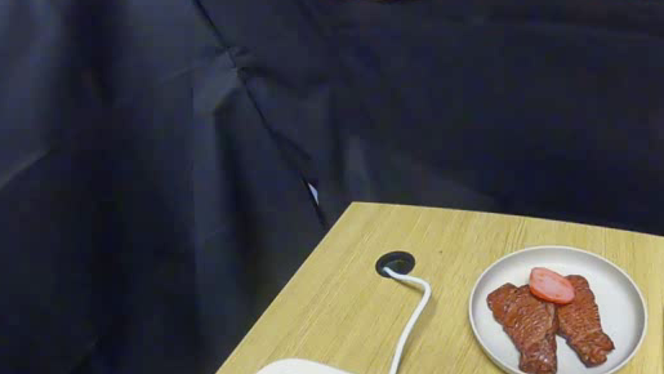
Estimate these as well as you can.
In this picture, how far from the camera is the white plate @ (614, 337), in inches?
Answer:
~13.7 in
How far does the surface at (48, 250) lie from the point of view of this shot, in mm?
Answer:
~600 mm
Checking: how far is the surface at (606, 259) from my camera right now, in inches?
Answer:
~16.8 in
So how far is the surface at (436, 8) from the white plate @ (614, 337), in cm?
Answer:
~57.4 cm
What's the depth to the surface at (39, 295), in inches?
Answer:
~22.5 in
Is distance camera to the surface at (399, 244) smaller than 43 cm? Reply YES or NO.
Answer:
NO
